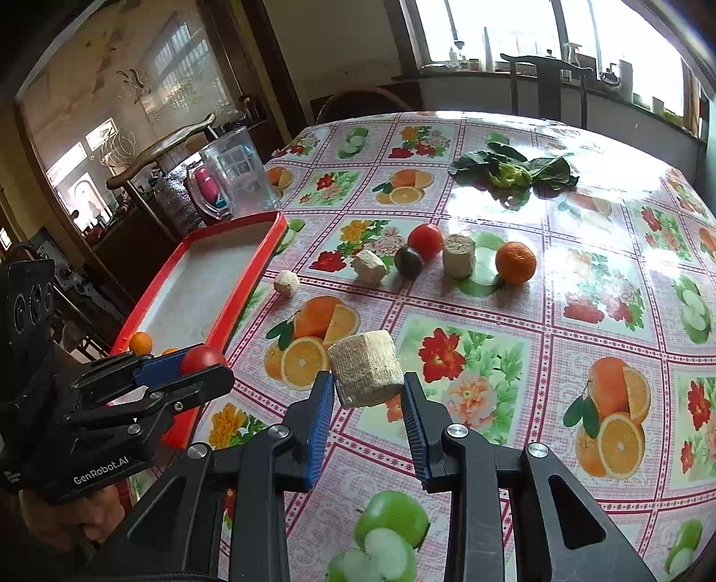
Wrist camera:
<question>How far from the camera would you say the dark fruit at (408, 261) is? A rough figure will do. Say it as you would aloud.</question>
<answer>twenty-three centimetres</answer>
<question>Determine the physical width of the dark fruit at (408, 261). A rough figure will do. Say it as you would aloud.</question>
<answer>three centimetres</answer>
<question>Of the two, the red-rimmed white tray and the orange at (515, 261), which is closest to the camera?</question>
<answer>the orange</answer>
